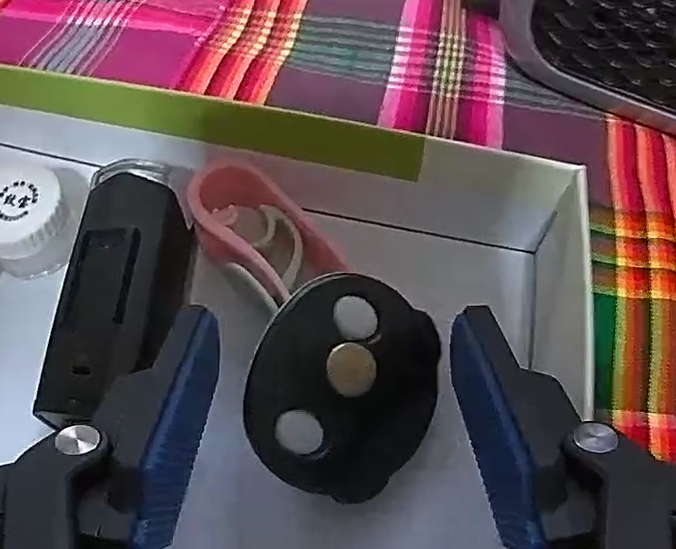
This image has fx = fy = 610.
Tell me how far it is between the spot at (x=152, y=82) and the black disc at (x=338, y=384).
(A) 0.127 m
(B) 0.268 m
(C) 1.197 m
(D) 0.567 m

A

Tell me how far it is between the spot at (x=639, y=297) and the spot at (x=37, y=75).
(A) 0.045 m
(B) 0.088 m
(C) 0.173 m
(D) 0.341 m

C

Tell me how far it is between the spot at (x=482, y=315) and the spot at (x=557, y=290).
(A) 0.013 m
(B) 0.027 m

B

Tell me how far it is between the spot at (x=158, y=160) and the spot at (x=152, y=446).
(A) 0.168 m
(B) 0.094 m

B

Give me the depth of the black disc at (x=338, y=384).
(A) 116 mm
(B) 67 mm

A

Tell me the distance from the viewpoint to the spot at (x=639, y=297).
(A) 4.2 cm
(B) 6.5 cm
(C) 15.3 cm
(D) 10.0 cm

C

